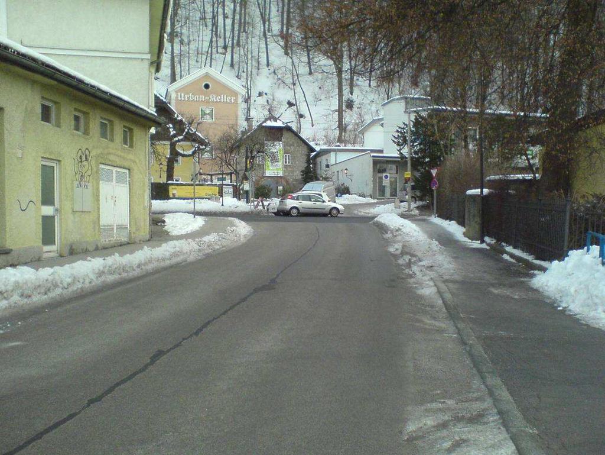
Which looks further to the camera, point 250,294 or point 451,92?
point 451,92

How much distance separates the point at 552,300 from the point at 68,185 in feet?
37.4

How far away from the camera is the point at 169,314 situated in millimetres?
8742

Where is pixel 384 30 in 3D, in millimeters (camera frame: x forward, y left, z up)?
(12047, -1575, 3788)

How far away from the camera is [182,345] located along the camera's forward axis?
22.7 feet

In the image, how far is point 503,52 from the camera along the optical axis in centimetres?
1301

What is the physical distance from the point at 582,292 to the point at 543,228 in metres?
4.73

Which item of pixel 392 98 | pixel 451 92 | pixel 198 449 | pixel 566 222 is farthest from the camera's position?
pixel 392 98

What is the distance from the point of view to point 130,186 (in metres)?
19.4

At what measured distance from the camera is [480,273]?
527 inches

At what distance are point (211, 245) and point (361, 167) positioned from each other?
44.3 meters

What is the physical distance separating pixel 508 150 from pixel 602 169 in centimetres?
284

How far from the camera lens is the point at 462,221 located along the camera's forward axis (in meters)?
25.7

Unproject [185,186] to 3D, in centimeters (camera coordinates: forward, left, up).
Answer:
(4734, 883, 313)

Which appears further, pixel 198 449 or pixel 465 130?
pixel 465 130

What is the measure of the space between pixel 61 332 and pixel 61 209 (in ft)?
26.8

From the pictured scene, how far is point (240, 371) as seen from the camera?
591 cm

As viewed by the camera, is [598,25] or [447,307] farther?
[598,25]

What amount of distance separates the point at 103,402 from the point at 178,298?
16.7 feet

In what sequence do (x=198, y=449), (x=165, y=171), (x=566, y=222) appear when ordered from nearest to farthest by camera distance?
(x=198, y=449), (x=566, y=222), (x=165, y=171)

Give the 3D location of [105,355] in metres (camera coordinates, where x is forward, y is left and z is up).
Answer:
(6.52, 2.05, -1.33)

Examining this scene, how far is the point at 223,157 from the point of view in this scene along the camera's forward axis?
57.5 meters

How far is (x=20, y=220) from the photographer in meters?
13.2
